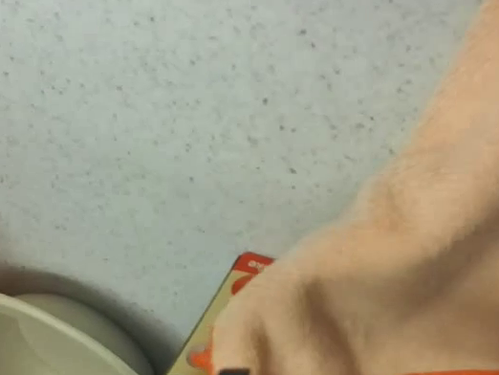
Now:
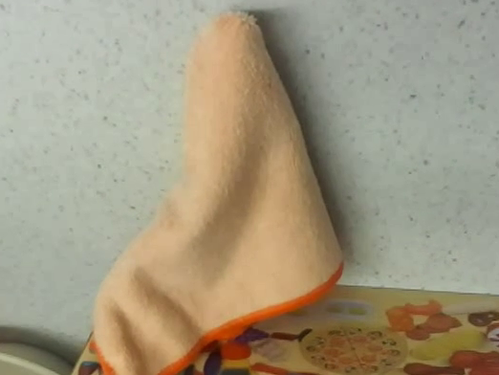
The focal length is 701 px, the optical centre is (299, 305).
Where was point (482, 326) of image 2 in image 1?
out of view
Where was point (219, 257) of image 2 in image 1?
[434, 288]
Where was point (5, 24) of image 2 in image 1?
out of view
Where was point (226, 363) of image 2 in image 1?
out of view
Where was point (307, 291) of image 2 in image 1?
out of view
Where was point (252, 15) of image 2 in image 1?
out of view
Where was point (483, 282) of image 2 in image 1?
out of view
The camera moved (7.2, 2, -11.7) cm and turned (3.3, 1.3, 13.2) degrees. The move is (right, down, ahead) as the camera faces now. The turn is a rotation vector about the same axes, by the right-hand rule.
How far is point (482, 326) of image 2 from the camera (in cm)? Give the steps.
Same point in image 1: out of view, so can't triangulate
Depth by eye ≈ 35.8 cm
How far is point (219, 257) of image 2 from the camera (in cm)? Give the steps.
Same point in image 1: (434, 288)
Lens distortion: small
With the camera's turn undone = (434, 288) rotated by (-3.3, -1.3, -13.2) degrees = (415, 300)
Shift in x = 415 - 219 = 196 px
Pixels from centre = 415 - 299 = 116 px
Depth = (focal length * move right - pixels from centre * move ahead) / shift = (701 * 7.2 - 116 * (-11.7)) / 196 = (5047.2 - (-1357.2)) / 196 = 6404.4 / 196 = 32.7 cm
